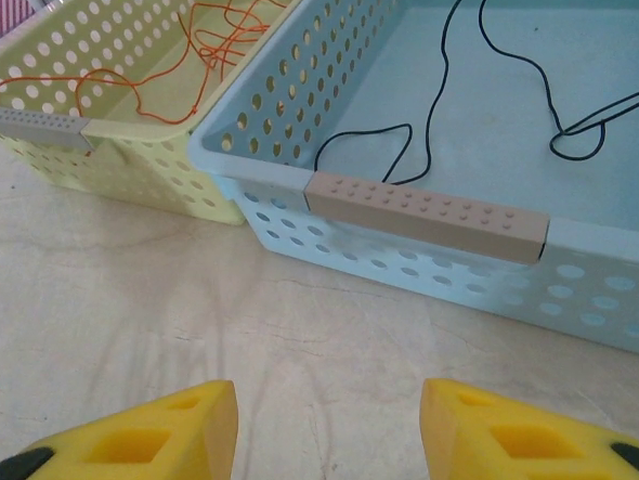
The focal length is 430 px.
<question>how far away is the point at (375, 390) from the camera in this shot
(Unit: centimetres) Use a full sentence.</question>
<answer>The estimated depth of the point at (375, 390) from the camera is 18.8 cm.</answer>
<question>Can you tell me whether the point at (558, 192) or the point at (531, 294) is closer to the camera? Use a full sentence.</question>
<answer>Of the point at (558, 192) and the point at (531, 294), the camera is closer to the point at (531, 294).</answer>
<question>Work out how far the point at (393, 301) is from the camera's viewpoint. (Unit: centimetres) Use a full sentence.</question>
<answer>The camera is separated from the point at (393, 301) by 21.2 cm.</answer>
<question>Say the depth of the point at (548, 245). (Unit: centimetres) Use a full sentence.</question>
<answer>The photo places the point at (548, 245) at a depth of 12.1 cm.</answer>
<question>If I'm looking through this camera, how far away is the point at (274, 74)? (Unit: centimetres) Use a full sentence.</question>
<answer>The distance between the lens and the point at (274, 74) is 22.3 cm.</answer>
